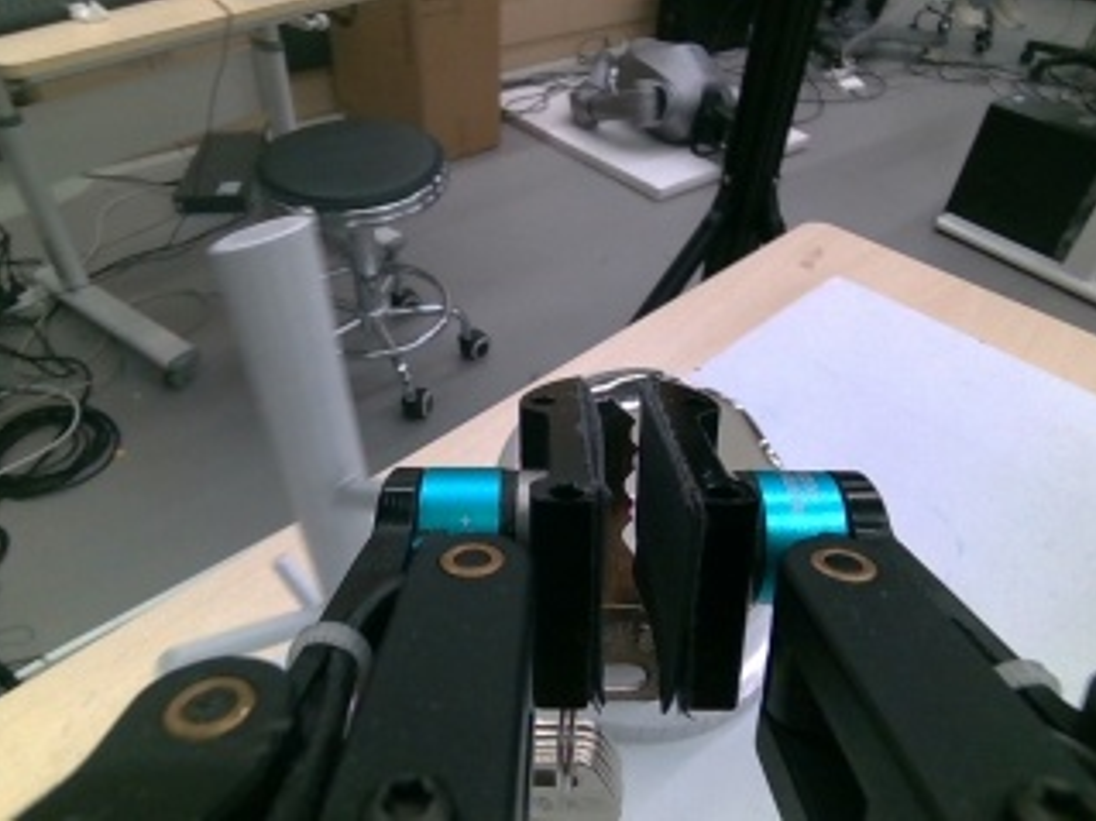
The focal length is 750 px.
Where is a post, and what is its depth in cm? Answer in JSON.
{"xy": [300, 393], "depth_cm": 16.0}
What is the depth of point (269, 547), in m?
0.422
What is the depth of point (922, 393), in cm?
51.9
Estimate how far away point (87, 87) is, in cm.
141.6
